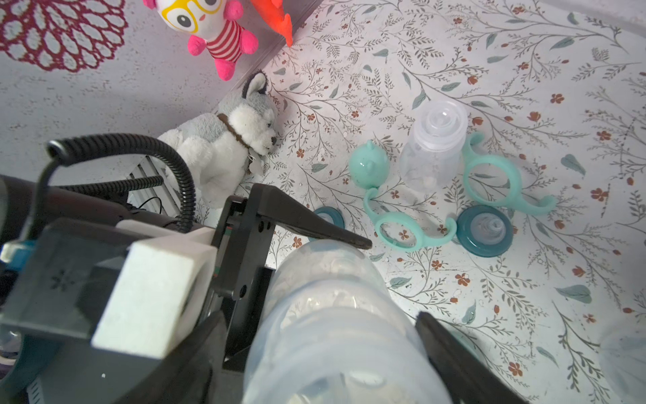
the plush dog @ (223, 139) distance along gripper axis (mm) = 330
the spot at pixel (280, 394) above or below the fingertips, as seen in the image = below
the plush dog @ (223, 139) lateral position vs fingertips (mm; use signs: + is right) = -172
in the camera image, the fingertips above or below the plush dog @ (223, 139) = below
